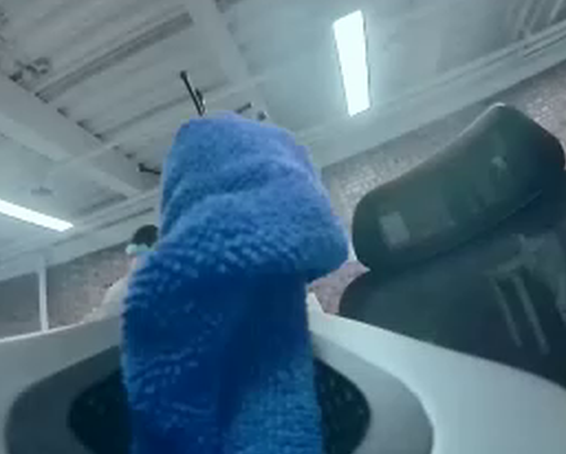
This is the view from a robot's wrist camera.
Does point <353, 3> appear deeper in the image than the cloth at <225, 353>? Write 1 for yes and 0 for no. 1
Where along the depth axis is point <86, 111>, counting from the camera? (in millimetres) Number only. 2204
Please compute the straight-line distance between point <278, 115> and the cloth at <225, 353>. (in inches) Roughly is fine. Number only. 120
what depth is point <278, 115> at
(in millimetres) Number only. 2947
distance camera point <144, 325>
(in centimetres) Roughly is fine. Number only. 7
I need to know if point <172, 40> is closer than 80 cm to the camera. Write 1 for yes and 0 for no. 0
